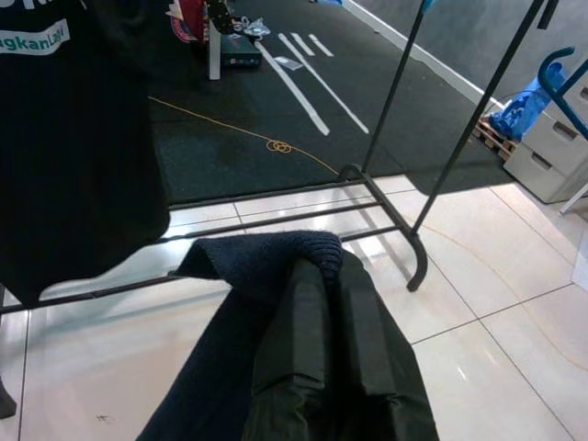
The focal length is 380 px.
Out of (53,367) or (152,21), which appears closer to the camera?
(152,21)

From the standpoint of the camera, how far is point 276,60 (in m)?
1.92

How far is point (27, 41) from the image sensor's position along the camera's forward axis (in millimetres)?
402

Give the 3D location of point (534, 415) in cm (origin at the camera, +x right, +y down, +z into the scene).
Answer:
(55.9, 46.9, 87.9)

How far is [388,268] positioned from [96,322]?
0.77 m

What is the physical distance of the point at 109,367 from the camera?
0.76 m

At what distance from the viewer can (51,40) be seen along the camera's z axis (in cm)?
42.2

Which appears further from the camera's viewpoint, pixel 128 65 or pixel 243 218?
pixel 243 218

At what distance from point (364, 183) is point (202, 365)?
109.9 cm

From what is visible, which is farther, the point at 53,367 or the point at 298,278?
the point at 53,367

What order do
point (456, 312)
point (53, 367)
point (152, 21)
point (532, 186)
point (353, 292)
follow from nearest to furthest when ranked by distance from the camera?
1. point (353, 292)
2. point (152, 21)
3. point (53, 367)
4. point (456, 312)
5. point (532, 186)

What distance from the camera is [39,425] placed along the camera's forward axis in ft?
2.21

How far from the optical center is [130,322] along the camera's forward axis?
833 millimetres

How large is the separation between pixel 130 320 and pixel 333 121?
1.13 meters

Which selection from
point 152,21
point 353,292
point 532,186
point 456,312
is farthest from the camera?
point 532,186

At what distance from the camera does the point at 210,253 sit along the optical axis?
0.362 ft

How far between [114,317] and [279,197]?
0.59m

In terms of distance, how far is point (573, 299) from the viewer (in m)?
1.19

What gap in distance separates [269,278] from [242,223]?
0.91 metres

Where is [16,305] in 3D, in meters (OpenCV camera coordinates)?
(-0.531, 0.165, 0.697)

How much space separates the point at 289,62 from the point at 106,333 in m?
1.60

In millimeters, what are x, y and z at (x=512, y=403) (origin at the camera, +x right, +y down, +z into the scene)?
(512, 445, 886)

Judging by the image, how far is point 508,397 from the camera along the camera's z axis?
89.6cm
